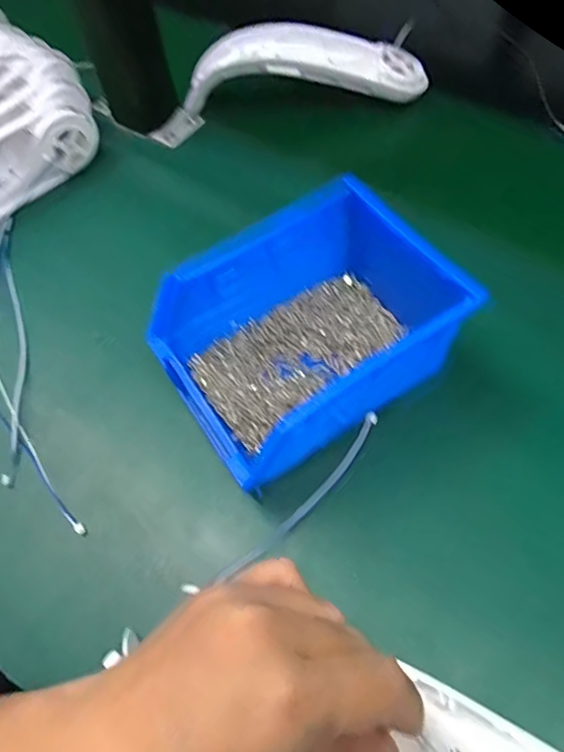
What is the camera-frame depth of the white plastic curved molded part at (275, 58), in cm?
44.4
